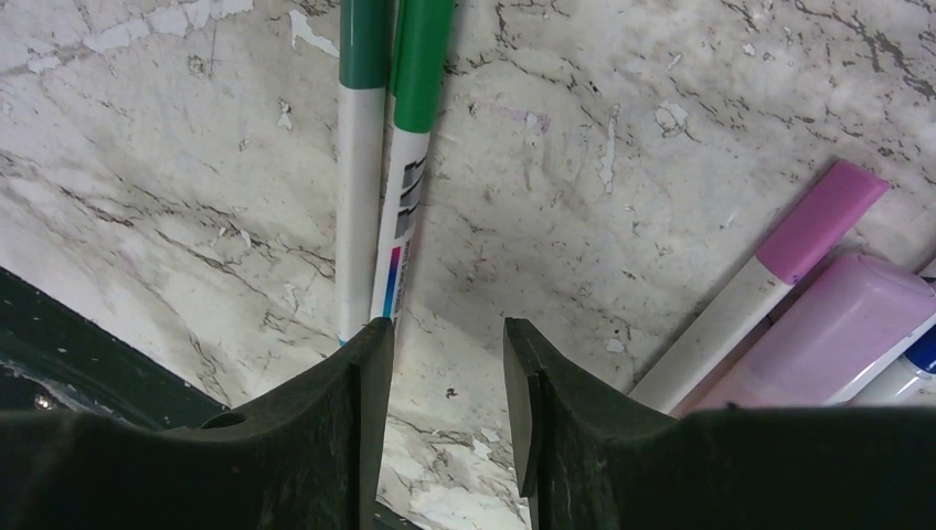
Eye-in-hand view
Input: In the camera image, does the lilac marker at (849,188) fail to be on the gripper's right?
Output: No
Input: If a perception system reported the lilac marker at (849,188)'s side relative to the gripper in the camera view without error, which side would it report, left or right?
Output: Right
